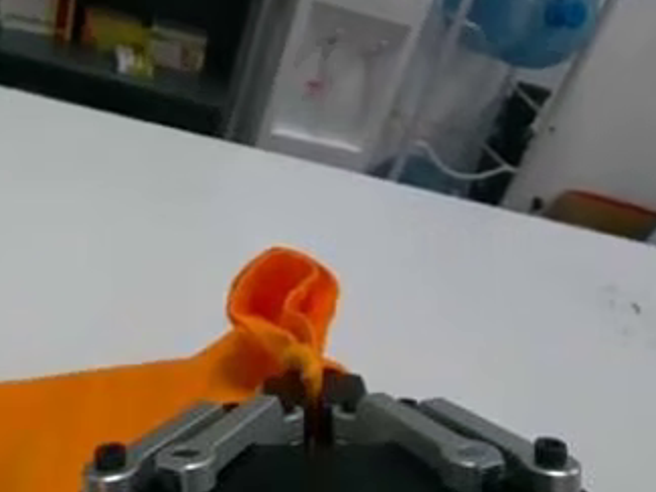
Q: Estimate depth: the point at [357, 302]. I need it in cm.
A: Approx. 52.3 cm
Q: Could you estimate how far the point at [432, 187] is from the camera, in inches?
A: Approx. 74.7 in
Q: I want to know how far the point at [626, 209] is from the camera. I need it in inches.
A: Approx. 90.1 in
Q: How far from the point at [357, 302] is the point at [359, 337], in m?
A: Approx. 0.041 m
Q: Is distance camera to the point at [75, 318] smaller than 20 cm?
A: No
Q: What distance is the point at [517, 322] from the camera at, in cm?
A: Approx. 58.1 cm
